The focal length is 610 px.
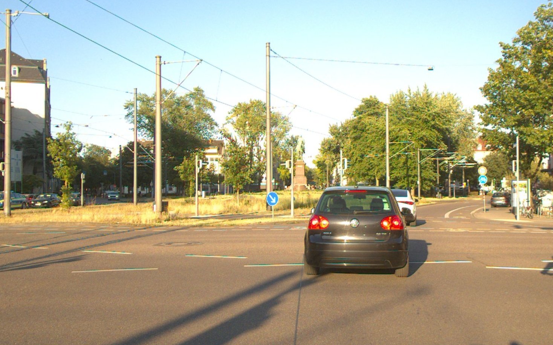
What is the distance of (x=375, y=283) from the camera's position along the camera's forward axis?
9.15m

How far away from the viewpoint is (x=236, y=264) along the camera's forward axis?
11696 mm

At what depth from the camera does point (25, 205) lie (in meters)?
52.6

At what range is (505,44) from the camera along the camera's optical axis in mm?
51401

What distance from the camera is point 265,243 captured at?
15.8 meters

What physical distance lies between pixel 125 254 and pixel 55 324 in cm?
718

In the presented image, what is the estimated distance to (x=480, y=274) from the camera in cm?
1021

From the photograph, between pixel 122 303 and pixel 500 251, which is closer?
pixel 122 303

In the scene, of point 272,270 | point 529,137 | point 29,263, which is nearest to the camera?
point 272,270

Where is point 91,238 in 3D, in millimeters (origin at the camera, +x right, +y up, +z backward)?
(-5578, -1909, -18620)

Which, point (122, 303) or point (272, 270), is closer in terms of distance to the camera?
point (122, 303)

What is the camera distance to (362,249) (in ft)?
30.6

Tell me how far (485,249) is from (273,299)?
7723 millimetres

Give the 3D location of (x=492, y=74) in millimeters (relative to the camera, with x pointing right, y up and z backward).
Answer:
(17698, 7690, -49339)

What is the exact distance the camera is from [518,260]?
467 inches

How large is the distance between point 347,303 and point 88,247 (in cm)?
1017

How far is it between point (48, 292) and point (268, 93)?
1387 inches

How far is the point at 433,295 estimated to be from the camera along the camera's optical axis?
8270mm

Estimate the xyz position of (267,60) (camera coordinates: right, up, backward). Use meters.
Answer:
(-0.65, 7.56, -43.03)

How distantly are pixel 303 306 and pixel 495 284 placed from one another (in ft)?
11.1

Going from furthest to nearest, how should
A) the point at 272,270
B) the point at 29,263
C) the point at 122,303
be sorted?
the point at 29,263, the point at 272,270, the point at 122,303

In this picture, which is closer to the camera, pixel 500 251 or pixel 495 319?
pixel 495 319

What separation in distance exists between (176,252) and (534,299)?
27.8 ft
